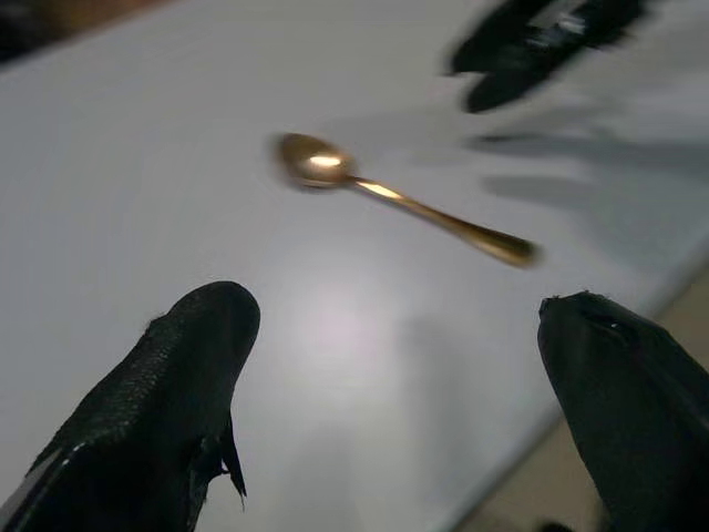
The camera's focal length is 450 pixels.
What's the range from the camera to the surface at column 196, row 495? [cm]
7.0 centimetres
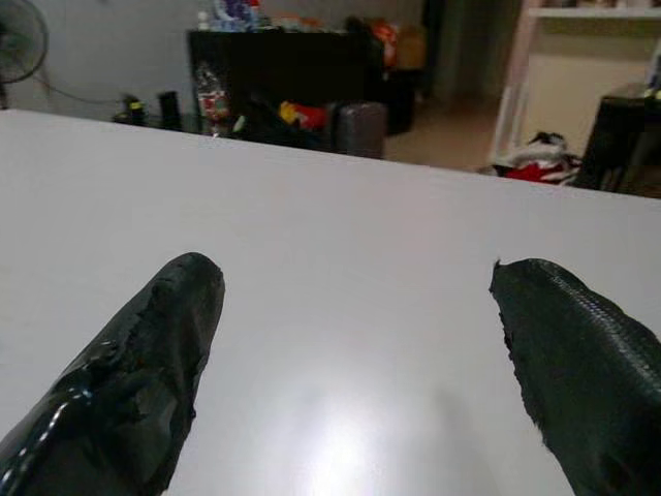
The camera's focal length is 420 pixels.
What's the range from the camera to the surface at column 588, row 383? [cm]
6.9 centimetres
